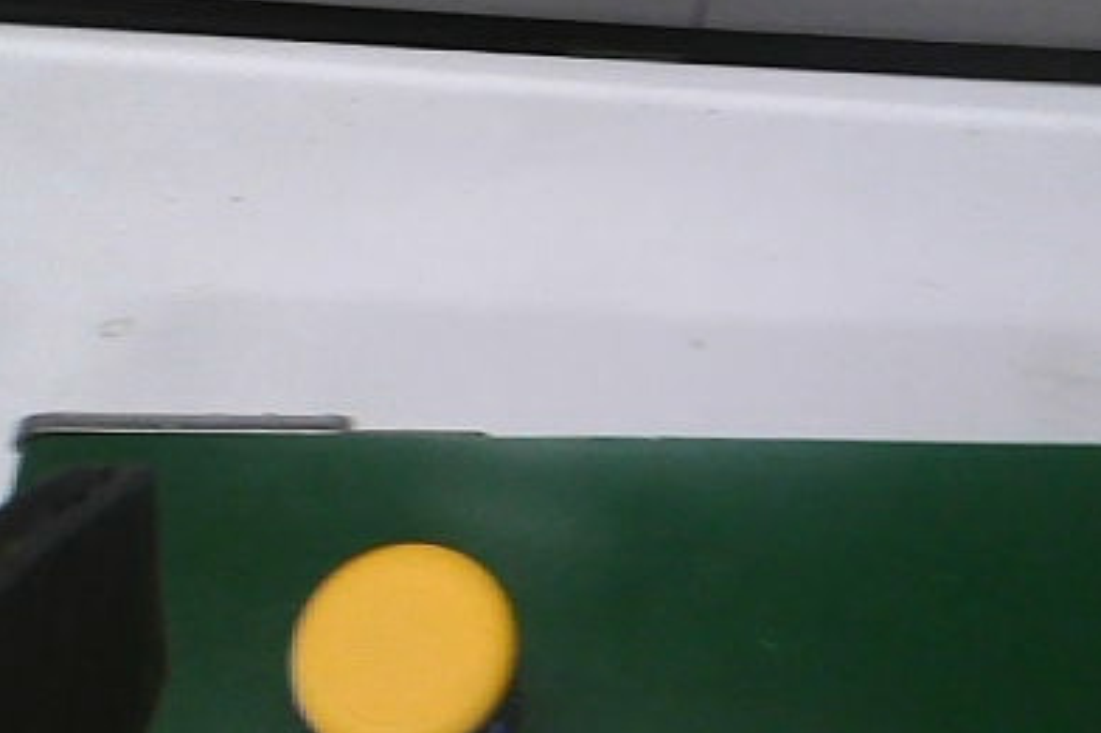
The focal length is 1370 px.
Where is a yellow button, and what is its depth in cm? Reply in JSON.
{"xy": [405, 630], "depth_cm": 24.4}
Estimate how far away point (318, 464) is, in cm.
32.9
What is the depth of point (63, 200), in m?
0.44
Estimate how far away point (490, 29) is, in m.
0.50
